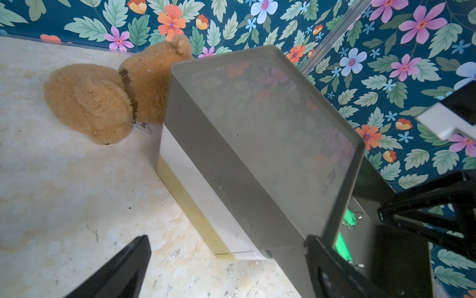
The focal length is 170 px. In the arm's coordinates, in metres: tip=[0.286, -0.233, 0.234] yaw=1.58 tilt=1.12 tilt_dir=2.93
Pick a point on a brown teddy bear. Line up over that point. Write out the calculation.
Brown teddy bear: pixel (95, 97)
Spot straight below the gripper: (173, 263)
Offset right in the picture ≈ -0.147 m
Offset up in the picture ≈ 0.162 m
Picture right, in the arm's axes = (cos(yaw), sin(yaw)) = (cos(1.58), sin(1.58)) = (-0.009, 1.000)
Picture up, in the arm's axes = (-sin(yaw), cos(yaw)) = (-1.000, -0.009)
Move = offset right · picture right + offset up · picture up = -0.147 · (-0.009, 1.000) + 0.162 · (-1.000, -0.009) = (-0.161, -0.148) m
Goal = tip + move = (0.286, -0.233) + (-0.161, -0.148) = (0.125, -0.381) m
Distance to move = √((-0.161)² + (-0.148)²) = 0.219 m
Lined up before moving (within 0.02 m)? 0.219 ≥ 0.02, so no
